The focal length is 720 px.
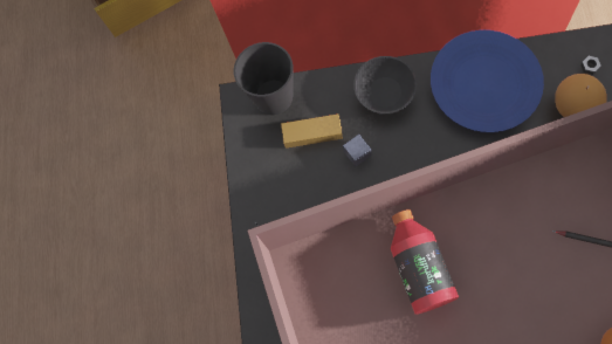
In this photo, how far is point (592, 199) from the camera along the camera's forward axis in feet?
3.591

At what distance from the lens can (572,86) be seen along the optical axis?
1.085 meters

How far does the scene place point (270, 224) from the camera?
101.7cm

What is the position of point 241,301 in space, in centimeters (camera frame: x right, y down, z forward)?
(-9.6, 19.4, 111.0)

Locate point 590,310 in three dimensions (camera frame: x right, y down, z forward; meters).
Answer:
(0.415, 0.202, 1.048)

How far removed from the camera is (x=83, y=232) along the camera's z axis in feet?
6.056

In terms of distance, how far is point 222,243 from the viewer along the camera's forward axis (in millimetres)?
1799

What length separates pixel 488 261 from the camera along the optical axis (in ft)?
3.558

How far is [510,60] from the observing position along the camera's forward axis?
3.844ft

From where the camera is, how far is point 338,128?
114.9 cm

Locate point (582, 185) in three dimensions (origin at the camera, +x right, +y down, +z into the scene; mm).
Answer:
(429, 21, 1103)

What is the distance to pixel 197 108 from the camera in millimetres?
1915
